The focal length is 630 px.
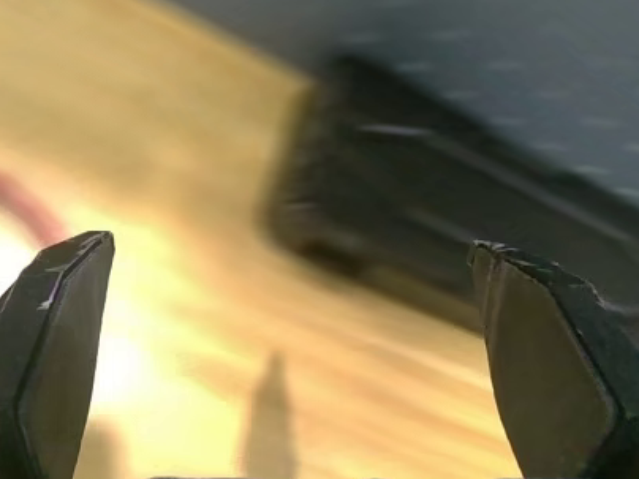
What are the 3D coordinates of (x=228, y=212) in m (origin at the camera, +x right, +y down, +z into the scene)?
(-0.037, -0.011, 0.251)

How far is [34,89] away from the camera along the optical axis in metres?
0.225

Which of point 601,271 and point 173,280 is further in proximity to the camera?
point 601,271

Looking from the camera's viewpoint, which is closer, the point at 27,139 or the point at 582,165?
the point at 27,139

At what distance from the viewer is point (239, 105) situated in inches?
10.42

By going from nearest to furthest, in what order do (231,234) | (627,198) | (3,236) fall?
(3,236) → (231,234) → (627,198)

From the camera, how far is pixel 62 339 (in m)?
0.089

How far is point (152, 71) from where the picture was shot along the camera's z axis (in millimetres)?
249

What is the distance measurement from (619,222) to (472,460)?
0.412ft

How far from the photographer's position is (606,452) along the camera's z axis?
86 mm

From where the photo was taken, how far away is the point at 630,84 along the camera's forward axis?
24.6cm

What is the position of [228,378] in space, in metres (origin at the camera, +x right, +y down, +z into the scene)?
(-0.034, 0.052, 0.236)

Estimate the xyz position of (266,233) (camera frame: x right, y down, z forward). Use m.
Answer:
(-0.022, -0.003, 0.257)

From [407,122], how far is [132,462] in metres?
0.166

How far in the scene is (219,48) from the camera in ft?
0.873

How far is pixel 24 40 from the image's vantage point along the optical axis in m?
0.227

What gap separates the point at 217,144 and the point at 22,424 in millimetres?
193

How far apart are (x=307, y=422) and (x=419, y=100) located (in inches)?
5.43

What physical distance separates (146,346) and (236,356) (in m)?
0.035

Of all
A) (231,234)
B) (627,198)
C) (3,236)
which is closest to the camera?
(3,236)

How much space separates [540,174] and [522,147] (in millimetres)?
14

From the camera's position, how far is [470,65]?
0.830 ft

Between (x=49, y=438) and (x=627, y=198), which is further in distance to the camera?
(x=627, y=198)
